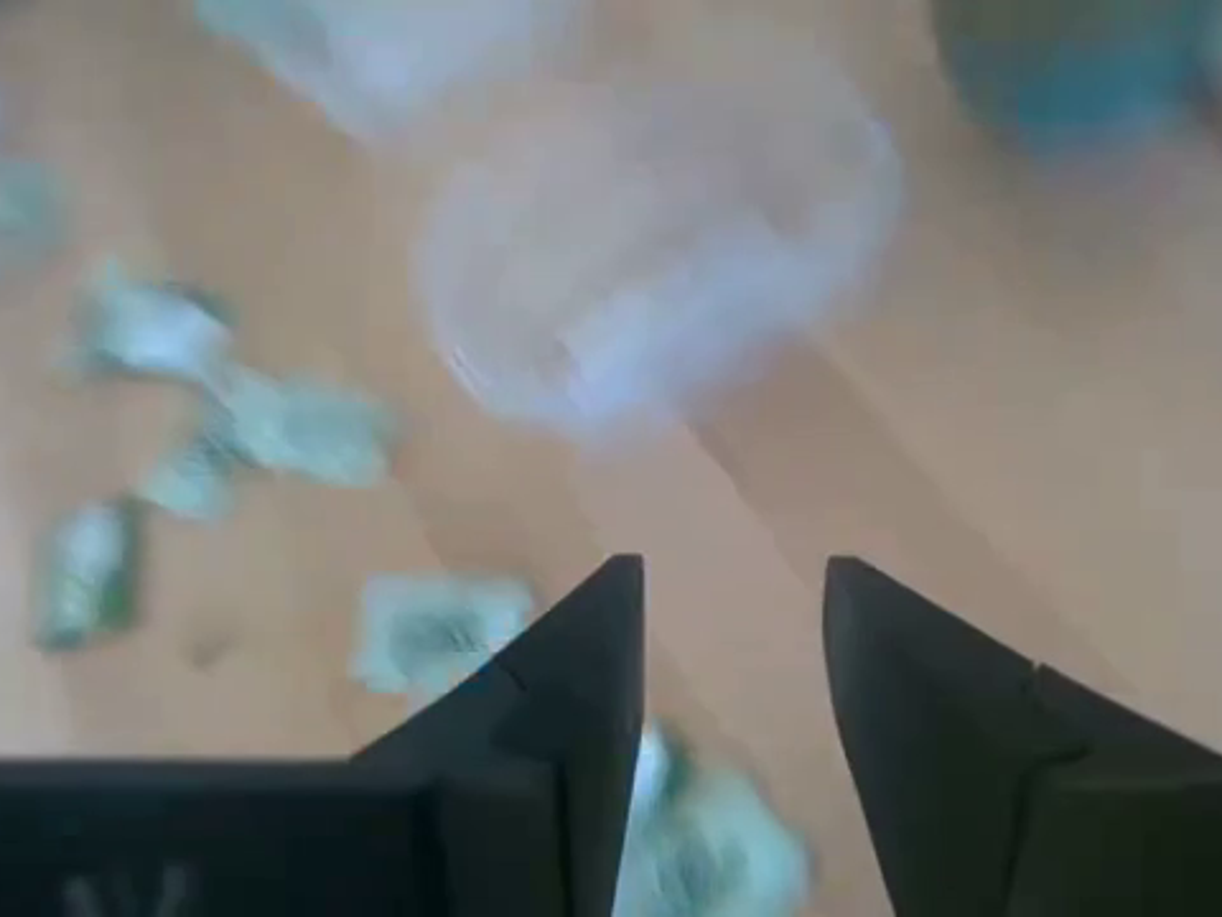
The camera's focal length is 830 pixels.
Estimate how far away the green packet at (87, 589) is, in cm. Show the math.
True span ≈ 5.3 cm
Endpoints: (84, 645), (94, 503)
Span in pixels = sqrt((94 - 84)^2 + (645 - 503)^2) = 142 px
Distance = focal length * true span / span in pixels = 830 * 5.3 / 142 = 31.0 cm
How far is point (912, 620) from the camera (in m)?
0.081
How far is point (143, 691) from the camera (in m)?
0.275
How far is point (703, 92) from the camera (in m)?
0.305
